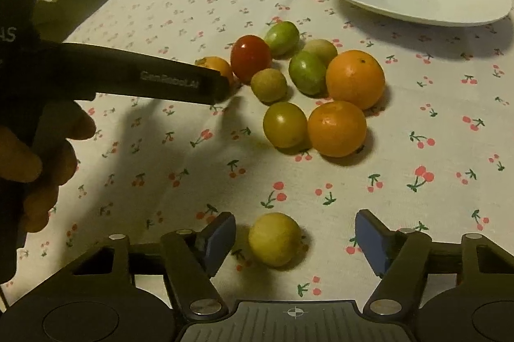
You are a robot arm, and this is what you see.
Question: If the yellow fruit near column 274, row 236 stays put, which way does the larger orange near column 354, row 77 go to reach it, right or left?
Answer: left

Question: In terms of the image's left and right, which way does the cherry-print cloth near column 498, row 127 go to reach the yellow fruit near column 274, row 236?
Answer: left

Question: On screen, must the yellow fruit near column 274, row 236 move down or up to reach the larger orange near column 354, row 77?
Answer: up

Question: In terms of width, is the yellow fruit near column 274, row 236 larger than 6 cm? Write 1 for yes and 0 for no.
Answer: 0

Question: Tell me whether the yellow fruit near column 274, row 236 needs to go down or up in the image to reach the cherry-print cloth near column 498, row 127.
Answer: up

